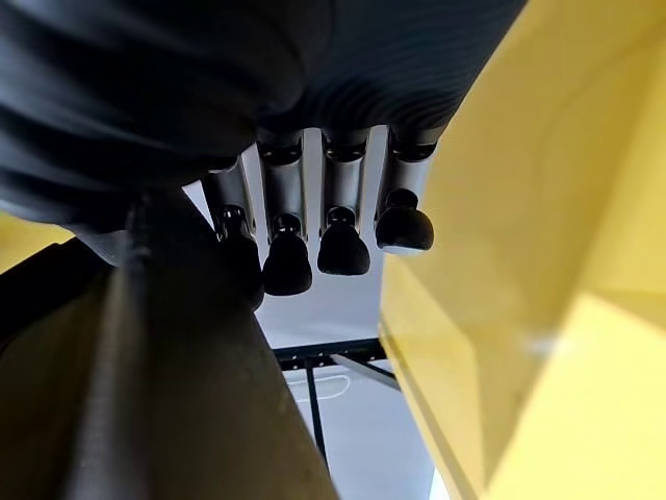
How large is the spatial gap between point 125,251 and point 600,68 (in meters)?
0.242

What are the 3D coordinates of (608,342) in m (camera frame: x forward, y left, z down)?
(0.190, -0.168, 0.044)

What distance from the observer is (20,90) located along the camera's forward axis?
4.7 centimetres

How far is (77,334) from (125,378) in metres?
0.028

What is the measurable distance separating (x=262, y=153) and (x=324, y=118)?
0.034m

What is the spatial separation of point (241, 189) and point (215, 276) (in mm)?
63

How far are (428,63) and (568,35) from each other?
198 mm

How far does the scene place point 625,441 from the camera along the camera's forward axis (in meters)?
0.184

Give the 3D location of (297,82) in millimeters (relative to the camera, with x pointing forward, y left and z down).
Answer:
(61, 4, -34)

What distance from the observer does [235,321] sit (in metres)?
0.068

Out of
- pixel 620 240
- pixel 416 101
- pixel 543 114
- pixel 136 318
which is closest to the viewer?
pixel 136 318

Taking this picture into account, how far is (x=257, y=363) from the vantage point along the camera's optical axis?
0.212 ft

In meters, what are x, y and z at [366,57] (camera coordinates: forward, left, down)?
(0.065, -0.010, -0.041)

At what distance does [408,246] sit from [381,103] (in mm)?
54

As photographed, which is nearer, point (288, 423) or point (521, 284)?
point (288, 423)

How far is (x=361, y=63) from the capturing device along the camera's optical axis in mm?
66

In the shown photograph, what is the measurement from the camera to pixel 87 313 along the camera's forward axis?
0.070m

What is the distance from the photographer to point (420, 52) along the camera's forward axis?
0.065m

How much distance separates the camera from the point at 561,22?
0.193 meters

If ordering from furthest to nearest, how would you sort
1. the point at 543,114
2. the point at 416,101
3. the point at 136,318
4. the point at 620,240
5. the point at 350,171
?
the point at 543,114
the point at 620,240
the point at 350,171
the point at 416,101
the point at 136,318

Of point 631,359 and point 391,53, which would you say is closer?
point 391,53

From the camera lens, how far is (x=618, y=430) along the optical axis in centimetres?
18.8
